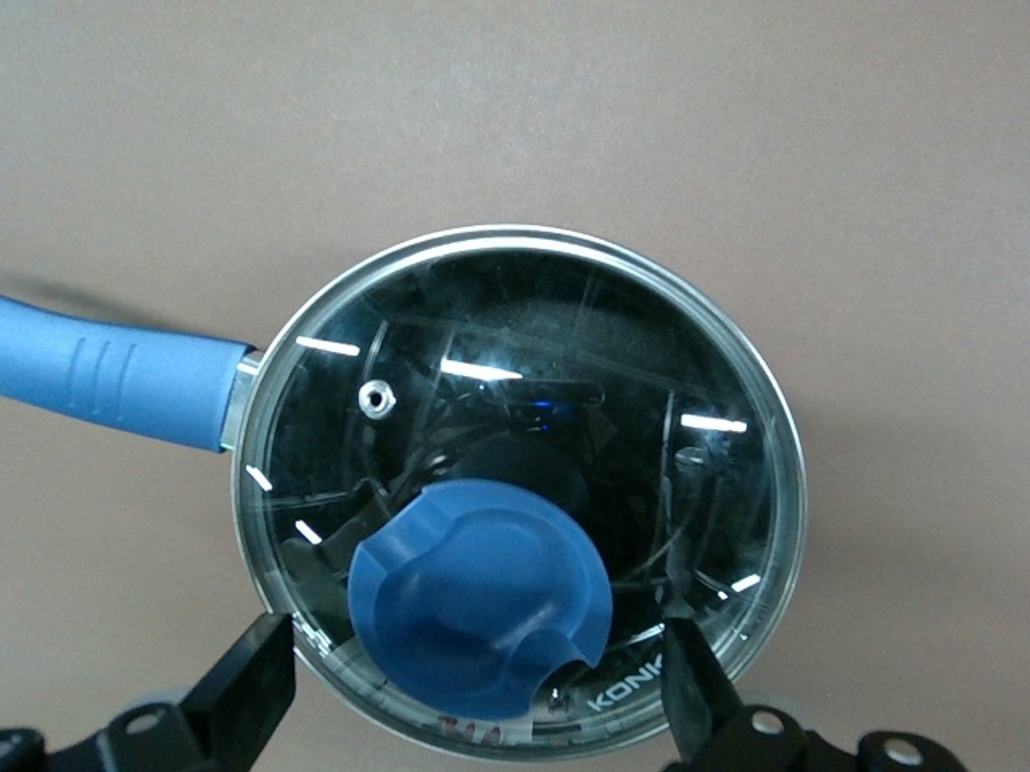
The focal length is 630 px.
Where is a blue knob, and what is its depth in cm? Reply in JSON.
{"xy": [483, 594], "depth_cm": 14.4}
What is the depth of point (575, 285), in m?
0.17
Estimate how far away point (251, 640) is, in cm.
13.3
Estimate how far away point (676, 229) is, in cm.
24.7
